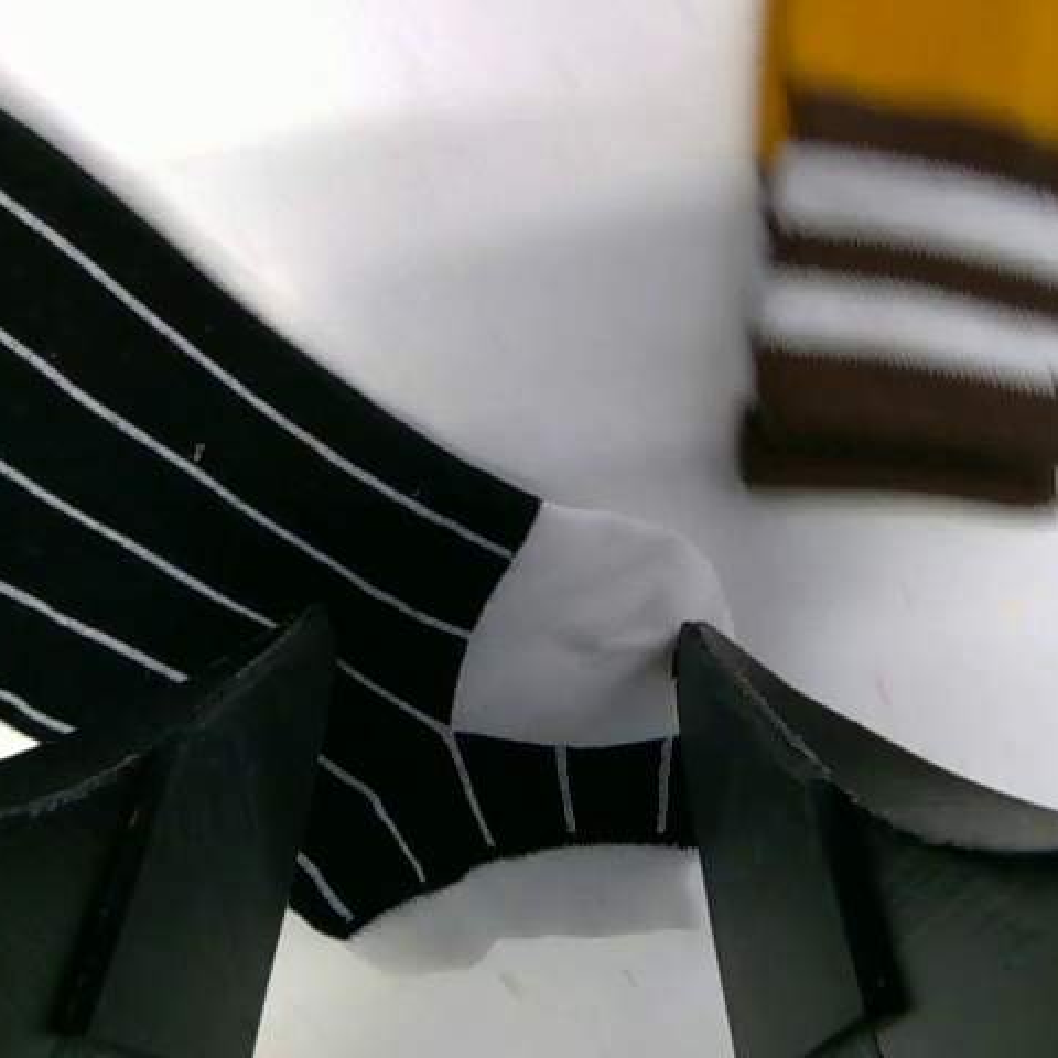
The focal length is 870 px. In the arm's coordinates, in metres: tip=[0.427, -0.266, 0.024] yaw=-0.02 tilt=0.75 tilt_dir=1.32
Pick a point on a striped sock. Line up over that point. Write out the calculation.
Striped sock: pixel (98, 444)
Spot straight below the gripper: (494, 623)
Offset right in the image ≈ -0.066 m
Offset up in the image ≈ 0.034 m
Image right, in the arm's axes = (cos(yaw), sin(yaw)) = (cos(-0.02), sin(-0.02)) = (1.000, -0.020)
Image up, in the arm's axes = (-sin(yaw), cos(yaw)) = (0.020, 1.000)
Move = offset right × image right + offset up × image up = -0.066 × (1.000, -0.020) + 0.034 × (0.020, 1.000) = (-0.065, 0.035) m
Goal = tip + move = (0.427, -0.266) + (-0.065, 0.035) = (0.362, -0.231) m
Distance to move = √((-0.065)² + 0.035²) = 0.074 m
Already lined up (within 0.02 m)? 0.074 ≥ 0.02, so no
